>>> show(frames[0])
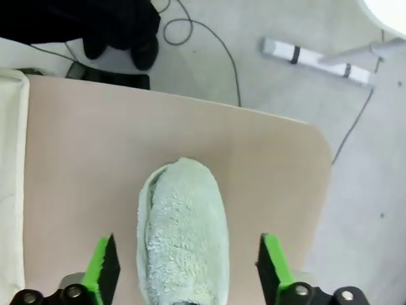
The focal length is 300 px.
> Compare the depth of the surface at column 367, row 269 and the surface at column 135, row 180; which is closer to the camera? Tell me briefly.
It looks like the surface at column 135, row 180 is nearer.
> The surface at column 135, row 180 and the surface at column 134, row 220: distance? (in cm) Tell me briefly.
It's about 4 cm.
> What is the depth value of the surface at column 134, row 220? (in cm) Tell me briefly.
Roughly 30 cm from the viewpoint.
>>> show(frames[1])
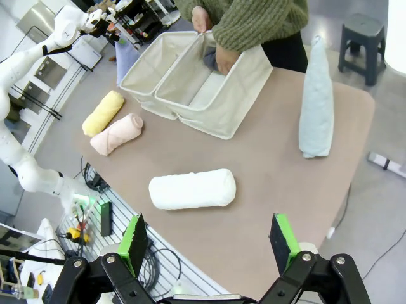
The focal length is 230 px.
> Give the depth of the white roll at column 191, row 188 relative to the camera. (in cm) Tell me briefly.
Approximately 52 cm.
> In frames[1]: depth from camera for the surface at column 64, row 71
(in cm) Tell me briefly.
About 350 cm.
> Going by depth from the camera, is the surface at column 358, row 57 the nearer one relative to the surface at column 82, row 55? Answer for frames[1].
Yes.
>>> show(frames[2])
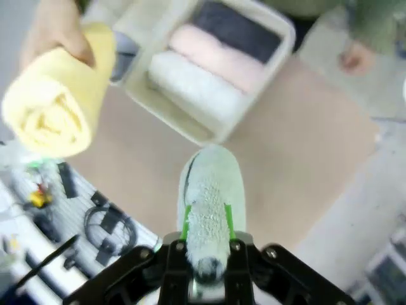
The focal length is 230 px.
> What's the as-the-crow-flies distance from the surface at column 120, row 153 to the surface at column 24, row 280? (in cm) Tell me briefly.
Around 51 cm, point to point.
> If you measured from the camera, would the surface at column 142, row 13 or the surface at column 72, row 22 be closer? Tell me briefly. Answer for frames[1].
The surface at column 72, row 22 is in front.
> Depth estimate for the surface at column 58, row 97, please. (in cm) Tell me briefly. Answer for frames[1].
About 358 cm from the camera.
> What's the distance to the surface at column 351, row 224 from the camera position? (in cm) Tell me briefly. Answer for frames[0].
Looks like 127 cm.
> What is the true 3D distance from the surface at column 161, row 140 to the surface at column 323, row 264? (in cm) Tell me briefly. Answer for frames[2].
roughly 163 cm
